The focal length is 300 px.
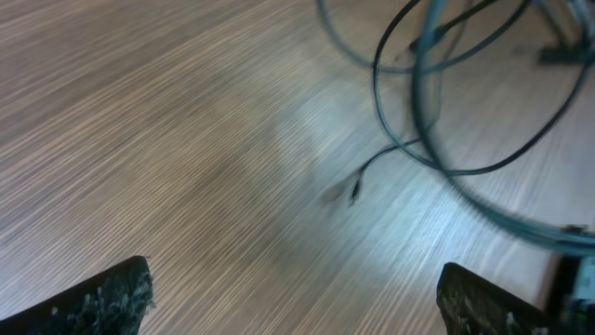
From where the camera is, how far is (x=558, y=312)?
0.379m

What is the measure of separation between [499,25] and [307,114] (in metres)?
0.406

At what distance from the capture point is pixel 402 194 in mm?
318

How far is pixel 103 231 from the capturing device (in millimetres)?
199

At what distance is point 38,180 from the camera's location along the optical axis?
190 mm

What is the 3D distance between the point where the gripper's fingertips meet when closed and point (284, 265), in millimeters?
161

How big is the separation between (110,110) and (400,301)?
30.0 centimetres

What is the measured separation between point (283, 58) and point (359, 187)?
0.145m

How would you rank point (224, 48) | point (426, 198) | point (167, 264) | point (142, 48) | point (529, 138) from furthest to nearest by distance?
point (529, 138) → point (426, 198) → point (224, 48) → point (142, 48) → point (167, 264)

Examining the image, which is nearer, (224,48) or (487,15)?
(224,48)

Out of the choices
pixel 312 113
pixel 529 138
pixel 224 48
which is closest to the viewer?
pixel 224 48

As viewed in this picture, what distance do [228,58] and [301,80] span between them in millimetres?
71

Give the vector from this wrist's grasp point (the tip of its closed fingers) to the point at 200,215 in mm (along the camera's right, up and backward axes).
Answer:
(-73, -2, -133)

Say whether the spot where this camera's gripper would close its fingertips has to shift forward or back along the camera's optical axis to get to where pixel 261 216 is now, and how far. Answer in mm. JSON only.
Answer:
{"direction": "forward", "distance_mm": 153}

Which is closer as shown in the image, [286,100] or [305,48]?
[286,100]

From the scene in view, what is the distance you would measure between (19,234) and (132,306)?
15.4cm

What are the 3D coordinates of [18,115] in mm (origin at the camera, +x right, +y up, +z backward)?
(-180, 34, -191)

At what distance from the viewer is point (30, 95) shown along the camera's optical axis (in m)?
0.196

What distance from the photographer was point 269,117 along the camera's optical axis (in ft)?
0.881

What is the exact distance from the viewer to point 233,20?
272mm

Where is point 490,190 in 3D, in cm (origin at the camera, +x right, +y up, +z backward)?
(24.8, -2.8, -38.5)

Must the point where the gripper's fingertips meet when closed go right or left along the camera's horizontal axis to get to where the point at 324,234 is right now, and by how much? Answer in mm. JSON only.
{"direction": "right", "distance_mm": 25}

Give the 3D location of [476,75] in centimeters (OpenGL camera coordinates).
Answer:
(25.1, 13.0, -42.0)

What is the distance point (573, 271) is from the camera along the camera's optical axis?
0.404m

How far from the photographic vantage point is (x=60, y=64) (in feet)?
0.679

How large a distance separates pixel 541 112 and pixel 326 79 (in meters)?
0.405

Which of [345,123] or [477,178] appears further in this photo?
[477,178]
